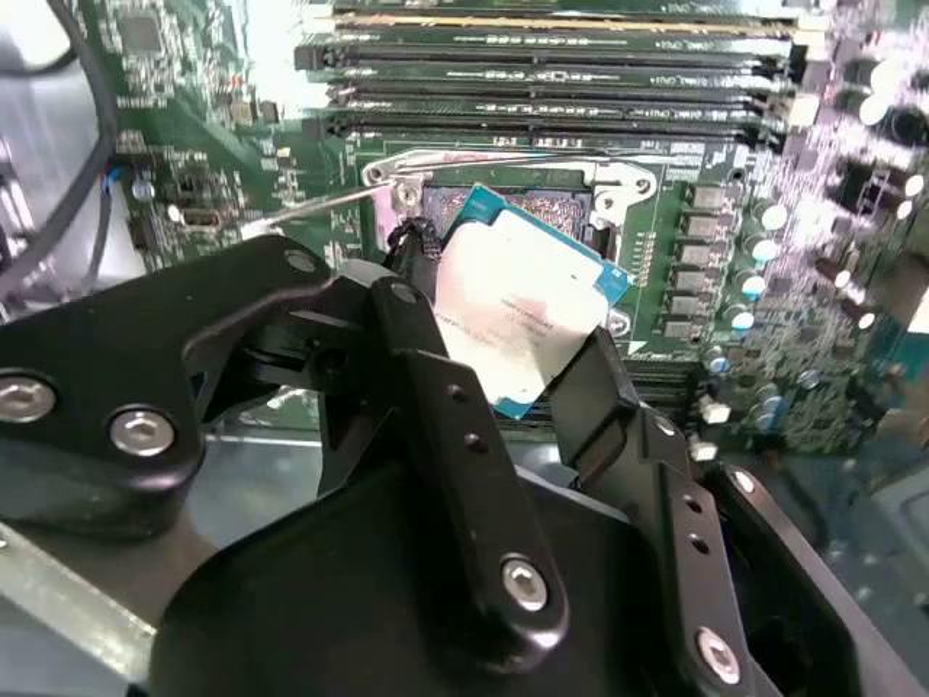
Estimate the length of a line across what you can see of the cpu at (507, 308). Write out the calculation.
Physical size: about 4.3 cm
Edge pixels: (437, 266), (577, 350)
Apparent size = sqrt((577 - 437)^2 + (350 - 266)^2) = 163 px
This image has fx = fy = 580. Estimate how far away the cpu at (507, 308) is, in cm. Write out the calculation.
Depth = focal length * physical size / apparent size = 580 * 4.3 / 163 = 15.3 cm
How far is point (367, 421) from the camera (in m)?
0.101
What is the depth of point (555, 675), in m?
0.062
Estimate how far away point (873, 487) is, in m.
0.211
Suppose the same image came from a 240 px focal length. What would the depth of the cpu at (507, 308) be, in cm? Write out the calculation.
Depth = focal length * physical size / apparent size = 240 * 4.3 / 163 = 6.3 cm
